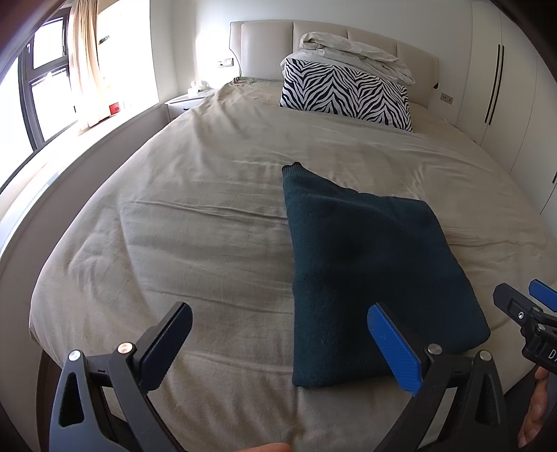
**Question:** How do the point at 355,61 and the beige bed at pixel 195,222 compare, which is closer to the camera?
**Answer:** The beige bed at pixel 195,222 sits closer.

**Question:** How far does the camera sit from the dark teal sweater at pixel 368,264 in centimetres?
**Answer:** About 21.4 centimeters from the camera.

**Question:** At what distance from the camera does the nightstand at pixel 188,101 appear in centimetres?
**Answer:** The camera is 142.0 centimeters from the nightstand at pixel 188,101.

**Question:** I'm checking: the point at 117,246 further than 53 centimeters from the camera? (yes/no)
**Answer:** No.

